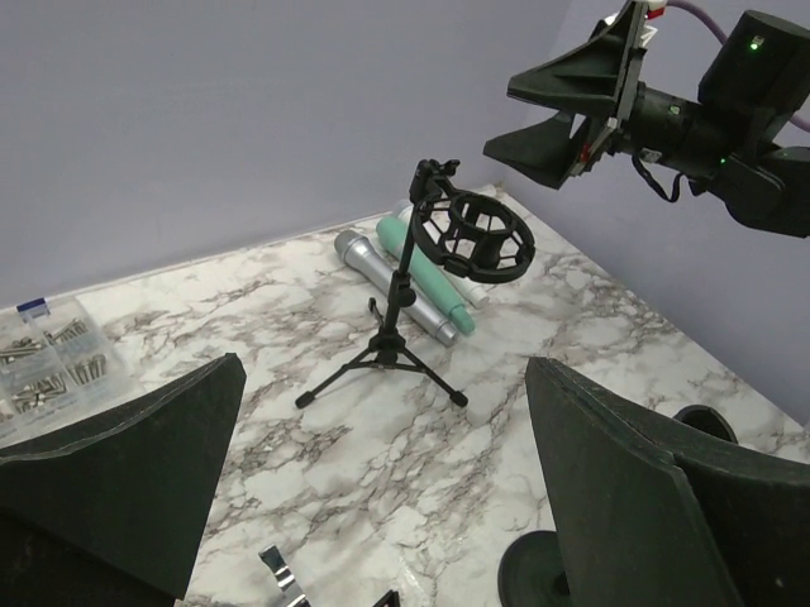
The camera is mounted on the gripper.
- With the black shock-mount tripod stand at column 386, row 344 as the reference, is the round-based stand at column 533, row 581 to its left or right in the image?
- right
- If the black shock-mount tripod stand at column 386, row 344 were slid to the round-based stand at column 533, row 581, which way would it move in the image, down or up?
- down
